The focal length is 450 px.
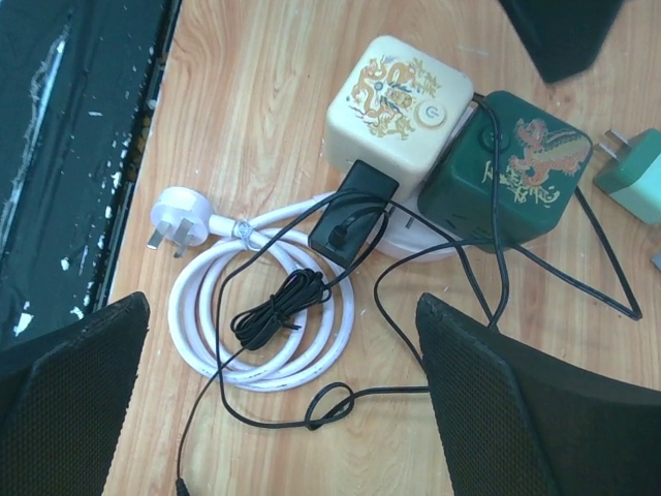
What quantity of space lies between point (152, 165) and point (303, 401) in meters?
0.181

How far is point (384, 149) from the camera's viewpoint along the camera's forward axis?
209 millimetres

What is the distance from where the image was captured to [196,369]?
0.252m

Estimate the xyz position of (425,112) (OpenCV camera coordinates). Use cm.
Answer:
(4.3, -6.3, 20.9)

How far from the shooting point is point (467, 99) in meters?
0.215

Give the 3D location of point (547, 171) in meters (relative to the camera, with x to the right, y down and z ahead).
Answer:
(0.098, -0.035, 0.209)

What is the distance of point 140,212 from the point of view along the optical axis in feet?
0.928

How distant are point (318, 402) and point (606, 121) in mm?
269

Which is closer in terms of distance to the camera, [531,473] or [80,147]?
[531,473]

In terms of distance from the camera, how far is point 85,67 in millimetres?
298

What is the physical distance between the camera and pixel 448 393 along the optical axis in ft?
0.393

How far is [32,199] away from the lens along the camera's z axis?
278mm

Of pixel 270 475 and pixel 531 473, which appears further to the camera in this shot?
pixel 270 475

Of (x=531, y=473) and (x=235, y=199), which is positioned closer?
(x=531, y=473)

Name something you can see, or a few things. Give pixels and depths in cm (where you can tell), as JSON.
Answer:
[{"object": "cream socket cube", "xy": [396, 98], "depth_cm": 21.2}, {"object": "white cable", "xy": [292, 367]}, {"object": "black plug", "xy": [352, 212], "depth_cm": 22.1}]

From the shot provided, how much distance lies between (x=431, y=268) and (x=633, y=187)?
13.0cm

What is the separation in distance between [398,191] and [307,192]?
0.264 ft

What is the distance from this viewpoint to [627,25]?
32.8 cm
